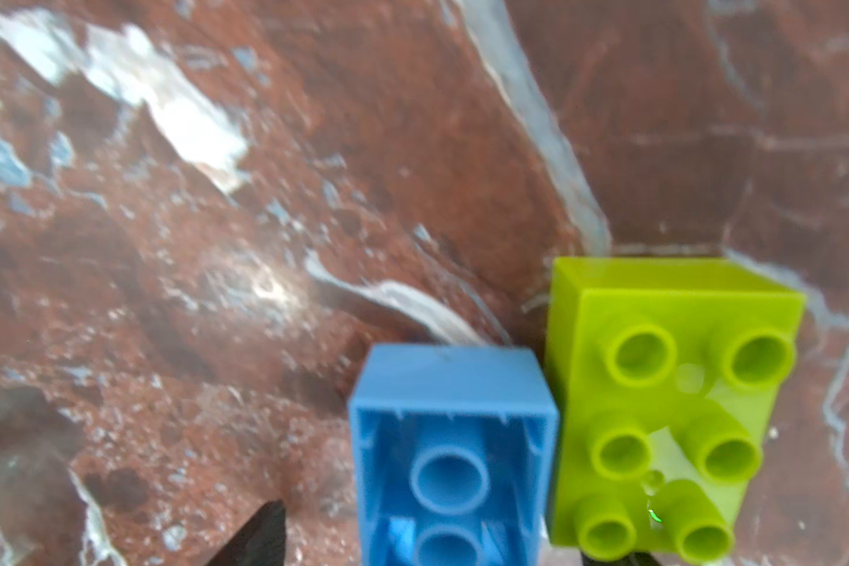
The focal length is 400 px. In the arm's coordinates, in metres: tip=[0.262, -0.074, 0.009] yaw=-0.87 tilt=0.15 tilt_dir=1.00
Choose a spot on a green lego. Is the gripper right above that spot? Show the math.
Green lego: pixel (663, 414)
Spot straight below the gripper: (426, 529)
Error right in the image ≈ 0.039 m
Error up in the image ≈ 0.042 m
Image right, in the arm's axes = (cos(yaw), sin(yaw)) = (cos(-0.87), sin(-0.87)) = (0.645, -0.764)
Image up, in the arm's axes = (-sin(yaw), cos(yaw)) = (0.764, 0.645)
Move = error right * image right + error up * image up = 0.039 * (0.645, -0.764) + 0.042 * (0.764, 0.645) = (0.057, -0.003) m
New position = tip + move = (0.262, -0.074) + (0.057, -0.003) = (0.319, -0.077) m
Length of the move = sqrt(0.057^2 + (-0.003)^2) = 0.057 m
Lined up (within 0.02 m)? 0.057 >= 0.02, so no
